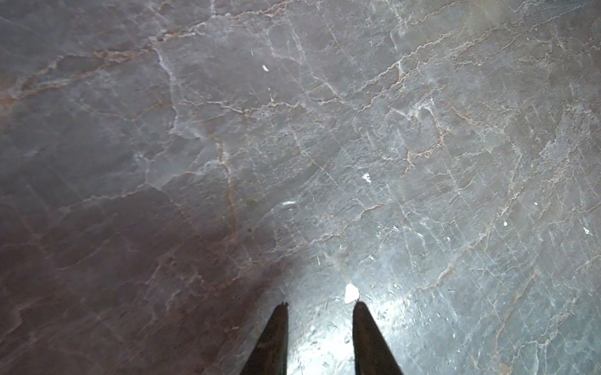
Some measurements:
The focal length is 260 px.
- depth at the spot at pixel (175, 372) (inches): 5
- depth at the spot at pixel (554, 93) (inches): 8
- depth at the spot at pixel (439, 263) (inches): 6
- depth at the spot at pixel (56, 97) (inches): 4
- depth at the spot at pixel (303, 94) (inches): 6
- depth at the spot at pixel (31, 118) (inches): 4
